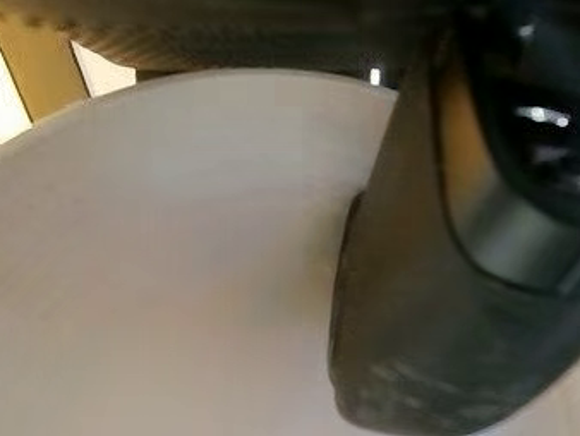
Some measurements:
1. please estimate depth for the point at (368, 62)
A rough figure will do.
6 centimetres.
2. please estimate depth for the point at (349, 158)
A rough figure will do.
8 centimetres.
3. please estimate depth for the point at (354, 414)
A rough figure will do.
8 centimetres.
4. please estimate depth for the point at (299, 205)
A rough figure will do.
8 centimetres.
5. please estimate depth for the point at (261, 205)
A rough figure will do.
8 centimetres.
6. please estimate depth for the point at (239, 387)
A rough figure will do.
10 centimetres.
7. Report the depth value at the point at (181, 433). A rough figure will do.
10 centimetres.
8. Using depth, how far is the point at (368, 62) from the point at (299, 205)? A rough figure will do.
3 centimetres.
